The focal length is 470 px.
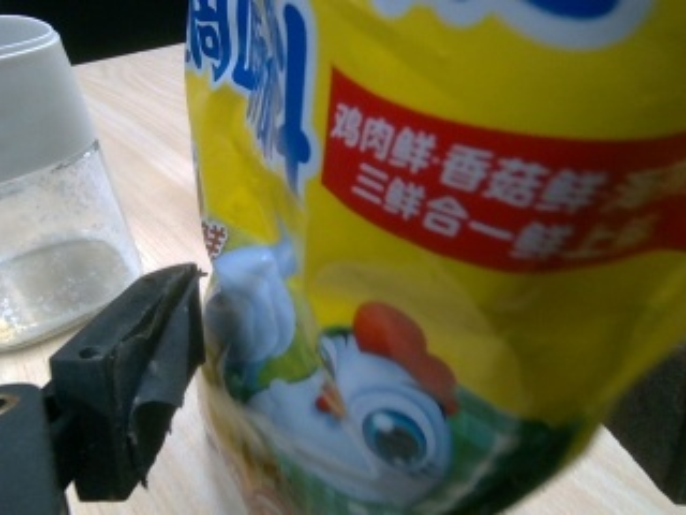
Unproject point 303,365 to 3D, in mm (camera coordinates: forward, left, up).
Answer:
(65, 6, -15)

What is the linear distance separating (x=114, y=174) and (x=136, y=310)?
25.6cm

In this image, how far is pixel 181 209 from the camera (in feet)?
0.841

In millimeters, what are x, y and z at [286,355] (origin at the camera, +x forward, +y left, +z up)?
(68, 8, -14)

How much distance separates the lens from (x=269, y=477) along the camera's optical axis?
90 millimetres

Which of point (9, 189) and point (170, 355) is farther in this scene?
point (9, 189)

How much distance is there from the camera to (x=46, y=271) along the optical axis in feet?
0.541

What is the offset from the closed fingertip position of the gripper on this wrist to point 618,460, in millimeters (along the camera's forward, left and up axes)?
(18, -70, -50)

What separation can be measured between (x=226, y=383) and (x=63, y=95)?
123mm

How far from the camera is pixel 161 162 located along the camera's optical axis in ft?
1.004

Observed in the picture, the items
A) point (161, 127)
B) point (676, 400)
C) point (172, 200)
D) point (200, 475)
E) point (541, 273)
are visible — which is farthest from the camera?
point (161, 127)

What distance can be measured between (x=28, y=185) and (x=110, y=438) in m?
0.120

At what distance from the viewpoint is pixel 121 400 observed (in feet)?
0.208

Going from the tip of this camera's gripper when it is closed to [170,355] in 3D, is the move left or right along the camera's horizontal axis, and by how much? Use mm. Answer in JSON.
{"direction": "left", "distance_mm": 35}

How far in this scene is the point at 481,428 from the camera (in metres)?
0.056

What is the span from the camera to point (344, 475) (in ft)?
0.243

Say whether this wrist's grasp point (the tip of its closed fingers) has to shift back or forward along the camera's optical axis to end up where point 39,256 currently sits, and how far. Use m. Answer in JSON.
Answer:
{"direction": "forward", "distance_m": 0.049}

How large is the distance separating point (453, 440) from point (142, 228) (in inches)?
8.77

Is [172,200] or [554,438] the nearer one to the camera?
[554,438]

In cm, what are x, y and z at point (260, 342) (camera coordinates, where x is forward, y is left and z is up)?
(7.2, 1.3, -1.3)

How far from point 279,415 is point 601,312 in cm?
5.5

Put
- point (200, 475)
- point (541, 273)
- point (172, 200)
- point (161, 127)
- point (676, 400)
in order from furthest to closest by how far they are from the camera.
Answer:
1. point (161, 127)
2. point (172, 200)
3. point (200, 475)
4. point (676, 400)
5. point (541, 273)

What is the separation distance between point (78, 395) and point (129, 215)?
0.213m

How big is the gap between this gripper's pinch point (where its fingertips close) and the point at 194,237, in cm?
14.6

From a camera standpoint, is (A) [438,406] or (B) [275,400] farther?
(B) [275,400]

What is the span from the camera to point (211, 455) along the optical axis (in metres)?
0.138

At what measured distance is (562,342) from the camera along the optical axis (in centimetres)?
4.9
